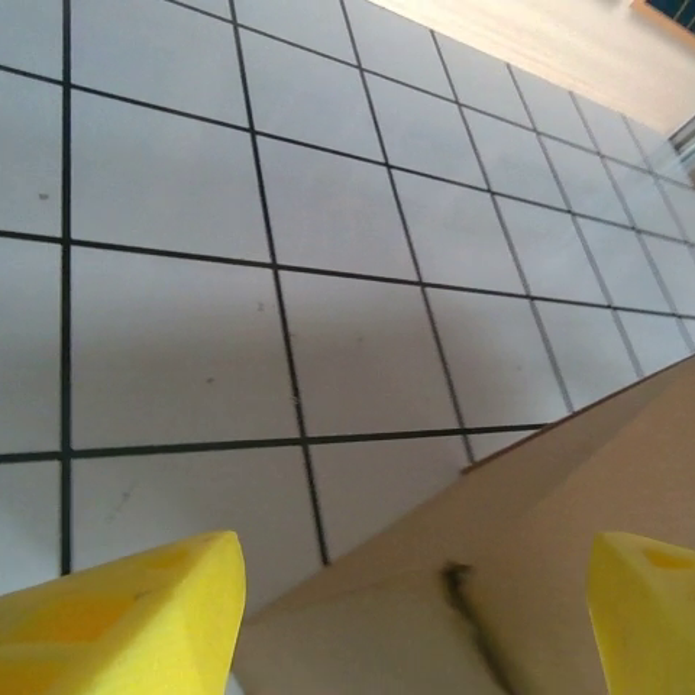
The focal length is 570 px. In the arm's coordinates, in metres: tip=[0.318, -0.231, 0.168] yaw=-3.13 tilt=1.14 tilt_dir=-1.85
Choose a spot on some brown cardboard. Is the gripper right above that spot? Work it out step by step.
Brown cardboard: at (671, 459)
Going straight down, the gripper lands at: (173, 654)
Gap right in the image ≈ 0.097 m
Gap up in the image ≈ 0.044 m
Image right, in the arm's axes = (cos(yaw), sin(yaw)) = (cos(-3.13), sin(-3.13)) = (-1.000, -0.012)
Image up, in the arm's axes = (-sin(yaw), cos(yaw)) = (0.012, -1.000)
Move = gap right × image right + gap up × image up = 0.097 × (-1.000, -0.012) + 0.044 × (0.012, -1.000) = (-0.096, -0.045) m
Target = tip + move = (0.318, -0.231) + (-0.096, -0.045) = (0.222, -0.276) m
Distance to move = √((-0.096)² + (-0.045)²) = 0.106 m
Lined up (within 0.02 m)? 0.106 ≥ 0.02, so no
